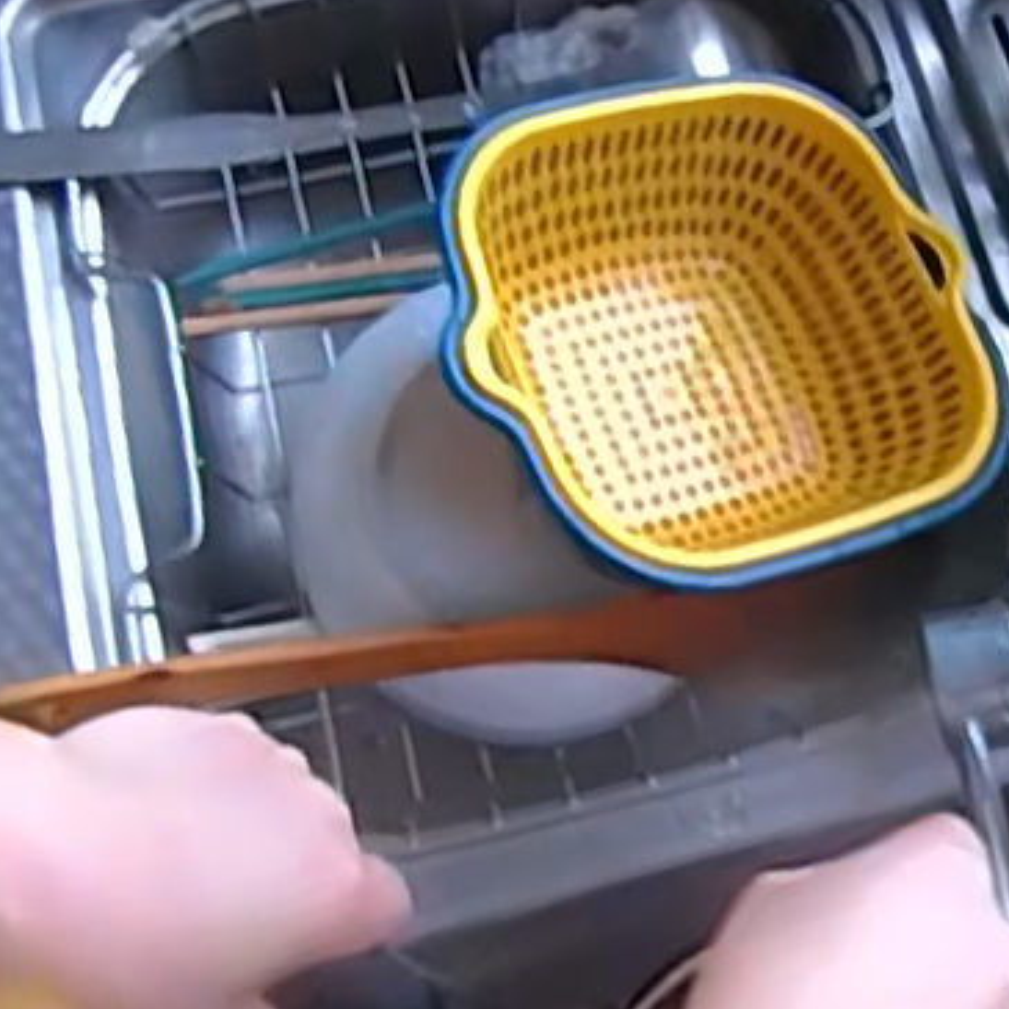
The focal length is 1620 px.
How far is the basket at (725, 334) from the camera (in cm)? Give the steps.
Edges: (445, 360), (998, 360)
Physical size ≈ 19.0 cm
Size in pixels = 998 - 445 = 553 px
Depth = focal length * physical size / size in pixels = 1620 * 19.0 / 553 = 55.7 cm
